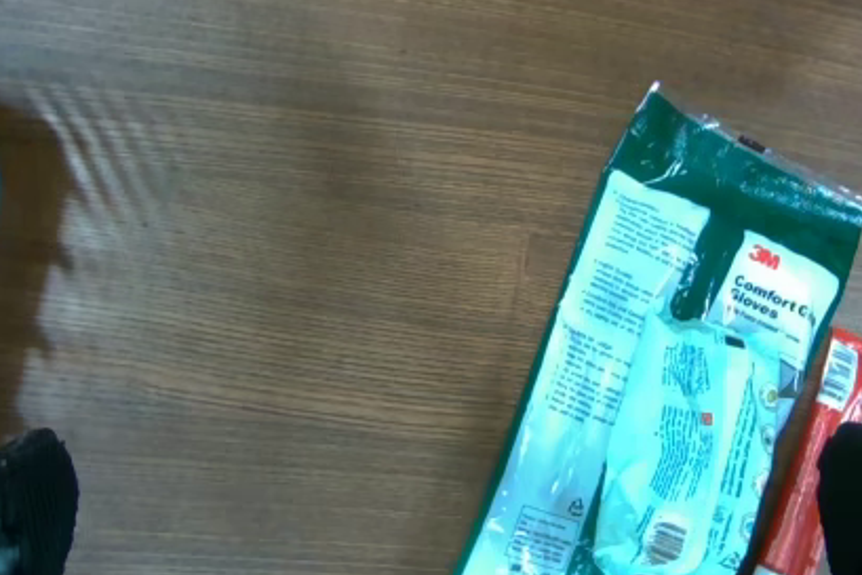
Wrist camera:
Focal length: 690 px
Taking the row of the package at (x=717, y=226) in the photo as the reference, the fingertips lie below it.
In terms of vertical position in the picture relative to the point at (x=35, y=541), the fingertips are further up.
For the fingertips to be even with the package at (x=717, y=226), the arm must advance 22.2 centimetres.
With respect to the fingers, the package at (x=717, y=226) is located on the right.
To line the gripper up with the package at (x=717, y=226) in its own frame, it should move 12.2 centimetres to the right and 7.2 centimetres down.
